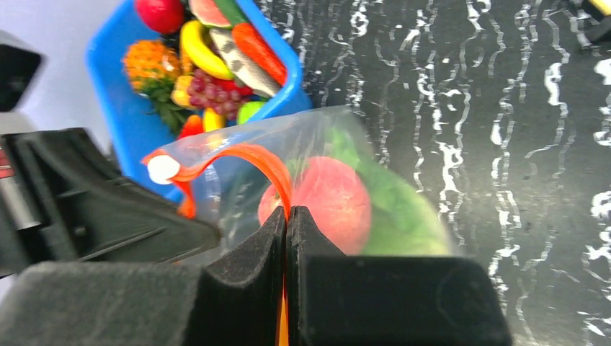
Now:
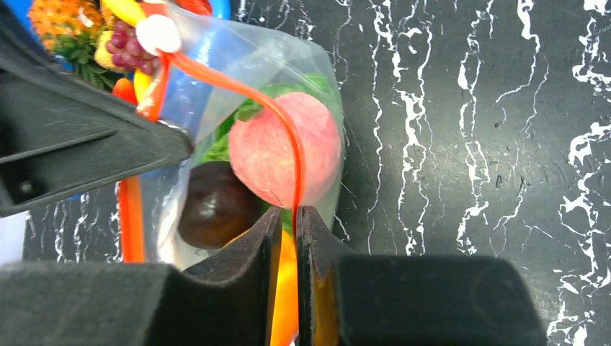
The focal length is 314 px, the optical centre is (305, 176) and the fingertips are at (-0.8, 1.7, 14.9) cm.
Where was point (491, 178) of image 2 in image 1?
[521, 224]
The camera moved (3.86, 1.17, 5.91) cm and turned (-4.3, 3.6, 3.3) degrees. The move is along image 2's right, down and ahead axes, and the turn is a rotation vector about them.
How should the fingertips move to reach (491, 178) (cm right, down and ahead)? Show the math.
In image 1: (521, 224)
Lens distortion: small
Without the rotation = (521, 224) rotated by (4.3, -3.6, -3.3) degrees = (493, 187)
Disparity in y = 187 - 178 = 9 px, too small to triangulate
Depth: about 31.3 cm
Right of the camera: about 18.7 cm
Down from the camera: about 0.2 cm
From the fingertips = (right, down, depth) - fingertips = (18.7, 0.2, 31.3) - (-0.8, 1.7, 14.9) = (19.5, -1.5, 16.4) cm
Would the fingertips close on that exact spot? no
